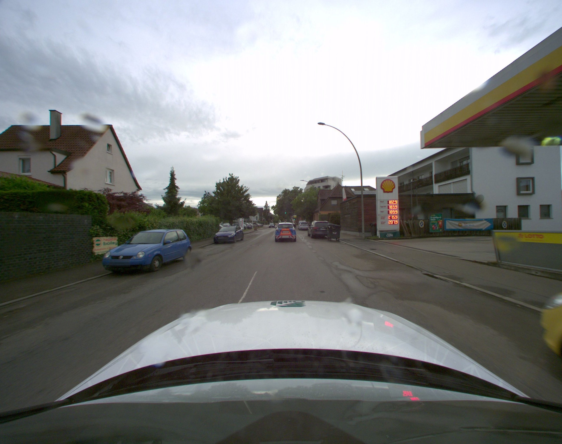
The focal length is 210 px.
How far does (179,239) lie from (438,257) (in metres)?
11.0

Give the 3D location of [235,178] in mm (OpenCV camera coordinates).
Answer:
(-7796, -6578, 33315)

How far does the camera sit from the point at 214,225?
73.8 ft

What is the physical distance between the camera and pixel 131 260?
22.5 feet

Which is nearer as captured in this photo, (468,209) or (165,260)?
(165,260)

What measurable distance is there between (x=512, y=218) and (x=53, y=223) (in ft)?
95.3

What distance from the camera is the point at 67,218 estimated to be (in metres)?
7.68

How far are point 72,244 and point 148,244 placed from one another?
3.06 meters

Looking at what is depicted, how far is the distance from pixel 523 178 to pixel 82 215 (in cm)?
3260

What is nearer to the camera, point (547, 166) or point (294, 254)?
point (294, 254)

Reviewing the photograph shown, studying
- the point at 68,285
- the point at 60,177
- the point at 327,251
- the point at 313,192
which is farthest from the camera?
the point at 313,192

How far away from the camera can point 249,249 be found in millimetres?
12713

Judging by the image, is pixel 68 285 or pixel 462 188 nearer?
pixel 68 285

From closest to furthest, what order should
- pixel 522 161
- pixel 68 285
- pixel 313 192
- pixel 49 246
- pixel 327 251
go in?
pixel 68 285, pixel 49 246, pixel 327 251, pixel 522 161, pixel 313 192

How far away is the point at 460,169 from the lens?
23.7 metres

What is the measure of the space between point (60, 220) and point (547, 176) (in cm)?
3534

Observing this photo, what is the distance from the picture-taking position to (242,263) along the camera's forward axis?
8.30 metres

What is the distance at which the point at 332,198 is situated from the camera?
42.4 m

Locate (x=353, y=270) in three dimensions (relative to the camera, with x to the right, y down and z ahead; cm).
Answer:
(214, 155, 657)

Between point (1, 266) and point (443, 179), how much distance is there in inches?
1268

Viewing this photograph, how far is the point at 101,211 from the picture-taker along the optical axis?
9.27m

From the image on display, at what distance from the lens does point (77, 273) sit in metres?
6.99

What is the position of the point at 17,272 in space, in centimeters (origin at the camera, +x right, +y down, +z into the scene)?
(-796, 151, 627)
